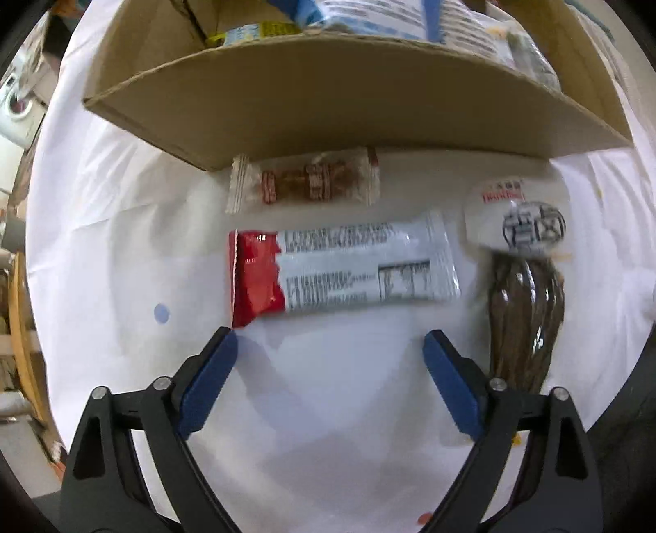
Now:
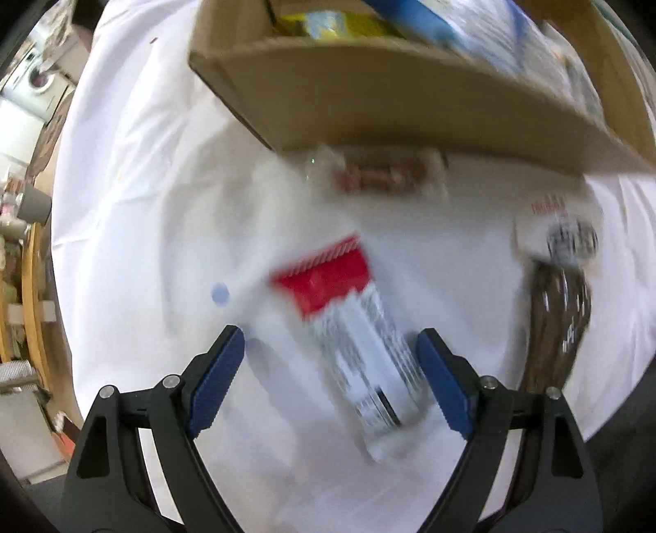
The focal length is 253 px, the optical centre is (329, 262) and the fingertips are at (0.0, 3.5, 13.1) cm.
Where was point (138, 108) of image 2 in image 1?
[95, 138]
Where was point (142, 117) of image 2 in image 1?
[98, 147]
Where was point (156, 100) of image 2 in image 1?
[110, 130]
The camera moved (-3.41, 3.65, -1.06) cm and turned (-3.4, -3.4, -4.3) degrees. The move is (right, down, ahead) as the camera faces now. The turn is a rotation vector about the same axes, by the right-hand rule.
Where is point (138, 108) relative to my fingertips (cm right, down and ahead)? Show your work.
Match in image 1: (95, 138)
Lens distortion: too large to triangulate
Depth: about 13.9 cm
Right of the camera: about -16.6 cm
Down from the camera: about -13.4 cm
From the fingertips = (right, down, depth) - fingertips = (-16.6, -13.4, 13.9) - (0.0, 3.5, 13.1) = (-16.6, -16.9, 0.8) cm
Between the fingers? no
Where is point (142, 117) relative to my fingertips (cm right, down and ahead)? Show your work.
Match in image 1: (98, 147)
Lens distortion: too large to triangulate
Depth: about 13.6 cm
Right of the camera: about -15.1 cm
Down from the camera: about -11.8 cm
From the fingertips = (right, down, depth) - fingertips = (-15.1, -11.8, 13.6) - (0.0, 3.5, 13.1) = (-15.1, -15.3, 0.5) cm
Between the fingers? no
